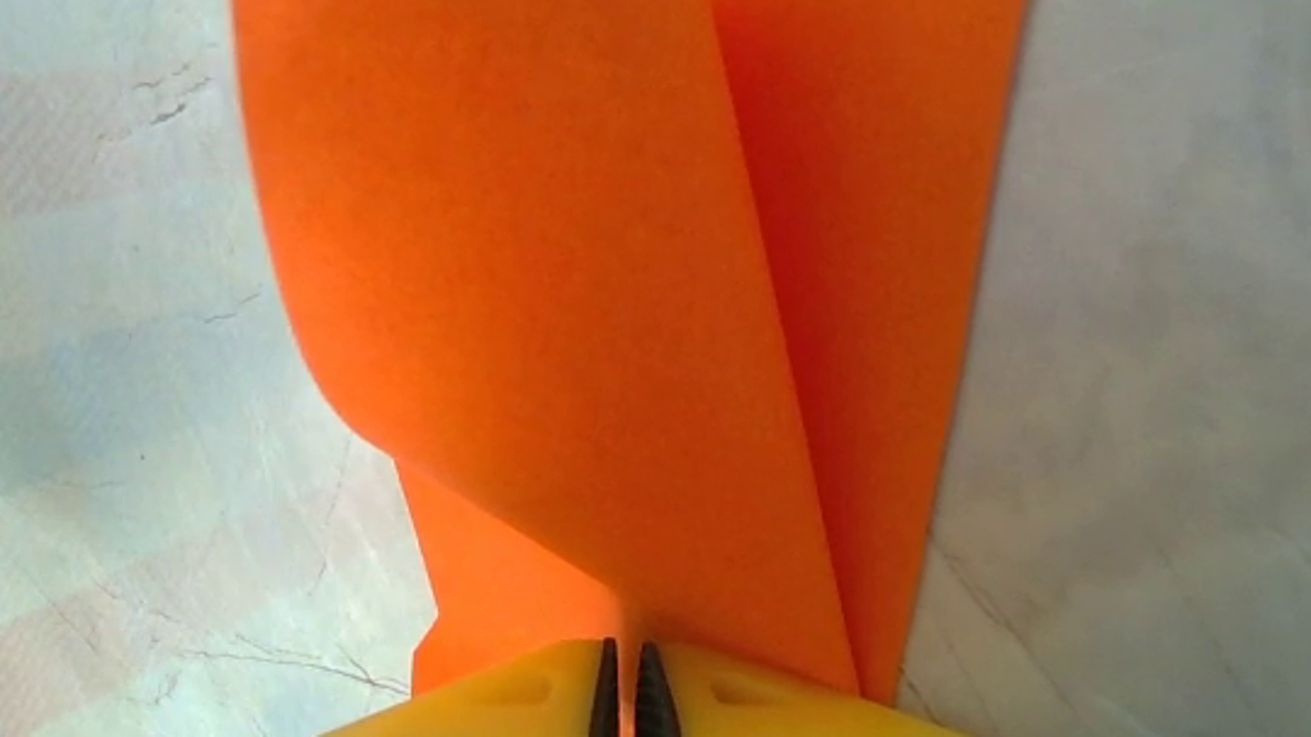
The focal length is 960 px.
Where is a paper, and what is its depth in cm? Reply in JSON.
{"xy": [623, 220], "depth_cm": 6.7}
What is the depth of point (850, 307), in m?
0.067
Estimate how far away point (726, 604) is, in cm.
7.7
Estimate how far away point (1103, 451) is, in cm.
6.0
